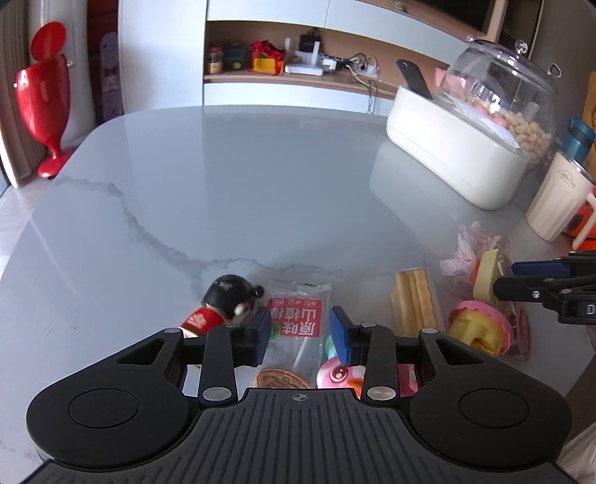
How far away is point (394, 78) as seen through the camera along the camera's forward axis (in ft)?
4.84

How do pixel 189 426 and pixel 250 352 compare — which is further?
pixel 250 352

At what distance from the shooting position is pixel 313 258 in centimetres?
24.0

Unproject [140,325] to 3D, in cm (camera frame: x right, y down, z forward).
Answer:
(-11.0, 5.5, 16.5)

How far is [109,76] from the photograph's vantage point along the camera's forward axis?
1010mm

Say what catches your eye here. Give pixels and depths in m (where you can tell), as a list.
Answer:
- yellow-and-pink cup toy [479, 328]: 0.157 m
- grey marble table [242, 186]: 0.287 m
- wafer pack [415, 302]: 0.171 m
- red label [298, 320]
- black-haired doll [224, 302]
- white box [447, 156]: 0.357 m

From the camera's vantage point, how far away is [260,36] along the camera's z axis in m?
1.15

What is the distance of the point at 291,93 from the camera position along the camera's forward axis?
1269 mm

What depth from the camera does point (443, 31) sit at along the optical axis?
1144 millimetres

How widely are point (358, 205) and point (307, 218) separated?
2.77 inches

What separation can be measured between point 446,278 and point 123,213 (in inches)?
12.86

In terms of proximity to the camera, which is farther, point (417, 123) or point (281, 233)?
point (417, 123)

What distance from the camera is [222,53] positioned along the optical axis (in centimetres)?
112.8

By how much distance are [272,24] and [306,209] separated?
1397mm

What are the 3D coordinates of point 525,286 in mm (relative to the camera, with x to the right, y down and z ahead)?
(165, 29, 153)

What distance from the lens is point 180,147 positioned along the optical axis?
12.46 inches

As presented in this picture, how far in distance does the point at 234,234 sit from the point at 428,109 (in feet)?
1.12
